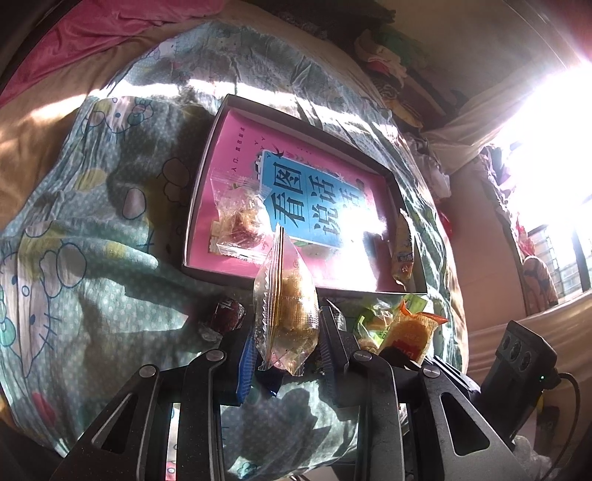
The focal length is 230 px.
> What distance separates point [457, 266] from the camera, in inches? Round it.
It's about 52 in away.
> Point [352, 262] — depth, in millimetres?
About 257 mm.
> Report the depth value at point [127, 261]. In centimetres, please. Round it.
The camera is 12 cm from point [127, 261].
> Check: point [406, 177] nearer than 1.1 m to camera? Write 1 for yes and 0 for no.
1
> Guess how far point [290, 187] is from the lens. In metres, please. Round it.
Its depth is about 0.25 m.
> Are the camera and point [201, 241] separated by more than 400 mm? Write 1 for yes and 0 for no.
0
